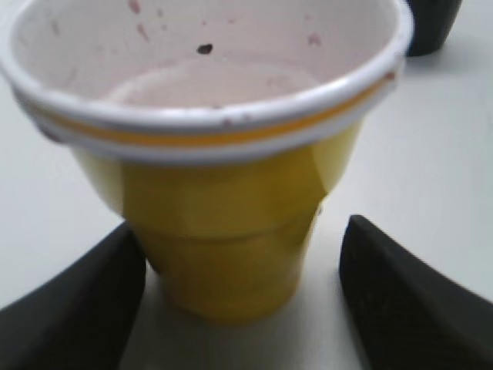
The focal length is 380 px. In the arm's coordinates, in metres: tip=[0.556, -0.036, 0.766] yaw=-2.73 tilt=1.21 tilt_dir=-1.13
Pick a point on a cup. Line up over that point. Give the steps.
Cup: pixel (224, 193)
Going straight down, the gripper lands at: (246, 270)
Error right in the picture ≈ -0.001 m
Error up in the picture ≈ -0.022 m, ignoring height (the point only appears above the landing spot because of the viewpoint)
Picture right, in the arm's axes = (cos(yaw), sin(yaw)) = (cos(-2.73), sin(-2.73)) = (-0.916, -0.400)
Picture up, in the arm's axes = (-sin(yaw), cos(yaw)) = (0.400, -0.916)
Move = error right * picture right + error up * picture up = -0.001 * (-0.916, -0.400) + (-0.022) * (0.400, -0.916) = (-0.008, 0.021) m
New position = tip + move = (0.556, -0.036) + (-0.008, 0.021) = (0.548, -0.015) m
Length of the move = sqrt((-0.008)^2 + 0.021^2) = 0.022 m
Lined up before moving (within 0.02 m)? 0.022 >= 0.02, so no
